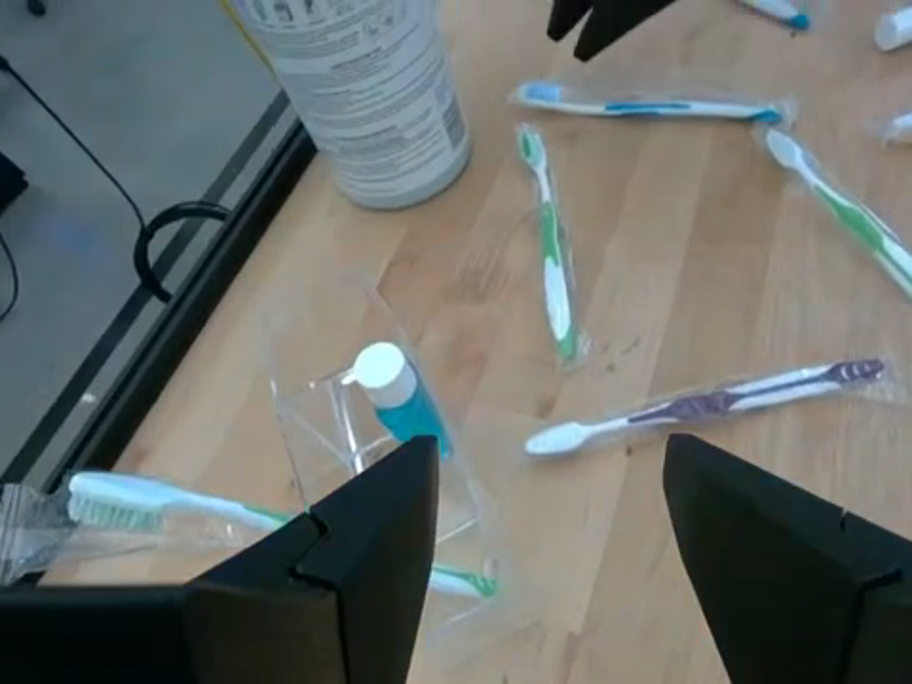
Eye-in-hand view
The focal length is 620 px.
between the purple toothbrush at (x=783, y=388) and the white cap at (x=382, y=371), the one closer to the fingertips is the white cap.
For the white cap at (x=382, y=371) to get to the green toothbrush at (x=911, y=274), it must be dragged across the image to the right.
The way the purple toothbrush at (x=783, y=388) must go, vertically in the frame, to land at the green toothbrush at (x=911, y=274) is up.
